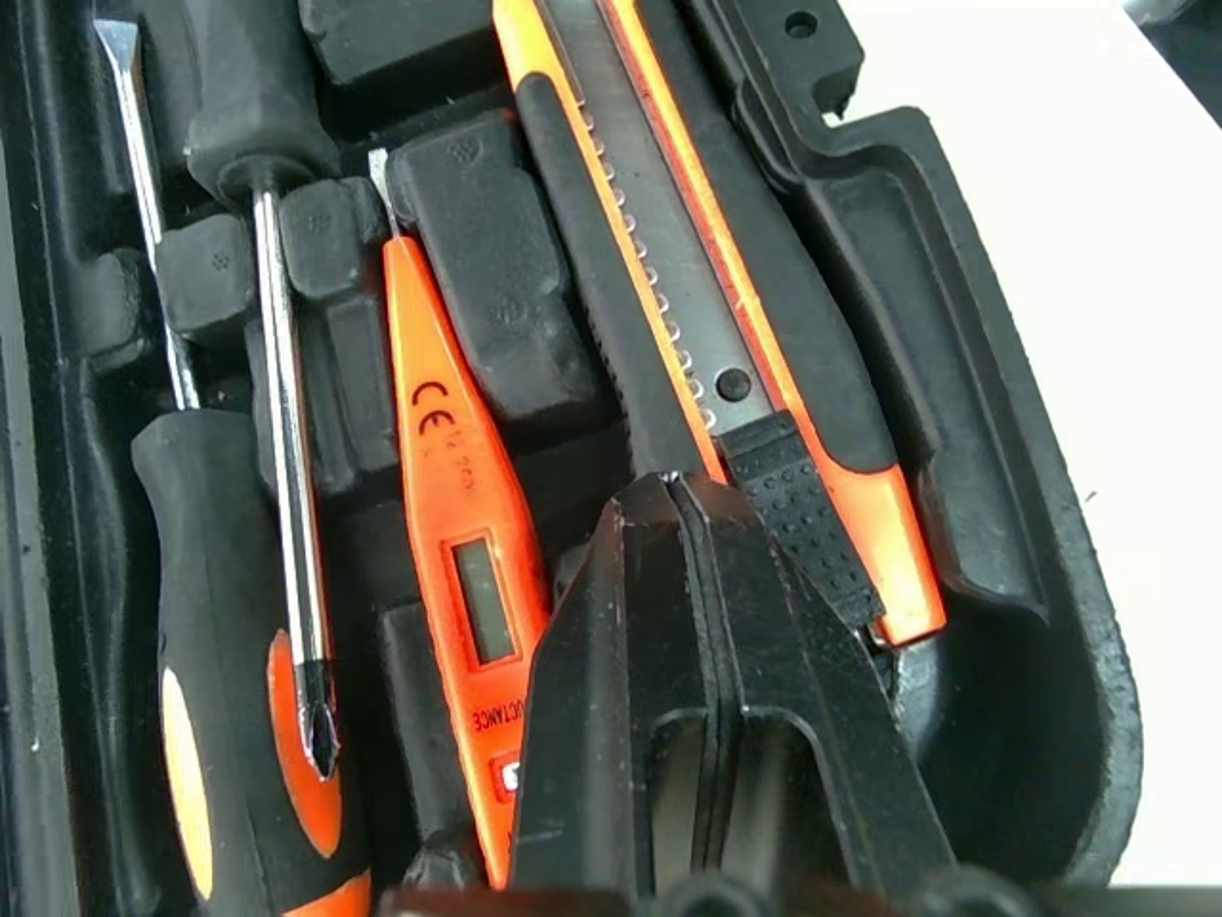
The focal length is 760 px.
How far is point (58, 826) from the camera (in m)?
0.10
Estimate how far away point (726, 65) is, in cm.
11.6
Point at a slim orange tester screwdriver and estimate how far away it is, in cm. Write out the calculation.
Position in the image: (468, 514)
Opposite edges: (407, 526), (525, 501)
Size in the image = sqrt((525 - 407)^2 + (526 - 501)^2) = 121 px
Real size ≈ 1.7 cm
Depth = focal length * real size / size in the image = 760 * 1.7 / 121 = 10.7 cm
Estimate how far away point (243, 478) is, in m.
0.12
